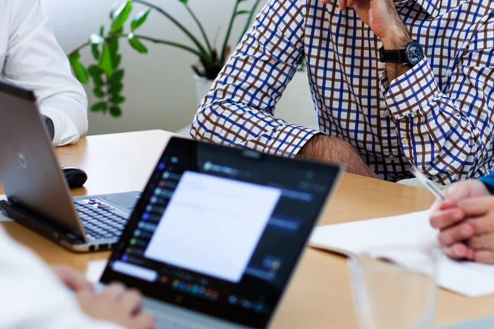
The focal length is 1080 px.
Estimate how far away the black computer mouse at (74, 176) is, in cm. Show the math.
Endpoints: (64, 176), (87, 176)
True size ≈ 3.8 cm
Size in the image = 87 - 64 = 23 px
Distance from the camera = focal length · true size / size in the image = 1080 · 3.8 / 23 = 178.4 cm
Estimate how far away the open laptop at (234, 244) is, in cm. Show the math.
Endpoints: (248, 148), (162, 328)
True size ≈ 23.1 cm
Size in the image = √((248 - 162)² + (328 - 148)²) = 199 px
Distance from the camera = focal length · true size / size in the image = 1080 · 23.1 / 199 = 125.4 cm
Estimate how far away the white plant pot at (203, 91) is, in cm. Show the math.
Endpoints: (197, 75), (197, 105)
True size ≈ 12.2 cm
Size in the image = 105 - 75 = 30 px
Distance from the camera = focal length · true size / size in the image = 1080 · 12.2 / 30 = 439.2 cm
